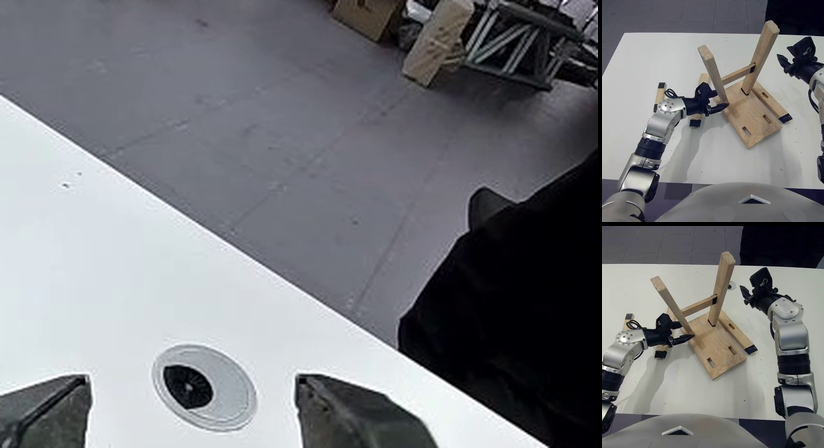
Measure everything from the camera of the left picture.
**For this image, is the camera closer to the spot at (488, 231) or not, when compared with the spot at (123, 365)?**
No

**Now determine: the round grommet at (203, 389) or the spot at (231, 311), which is farther from the camera? Tell me briefly.**
The spot at (231, 311) is further away.

**Estimate how far from the lens the spot at (389, 404) is. I need it in cm. Tell me briefly.**
Around 8.0 cm.

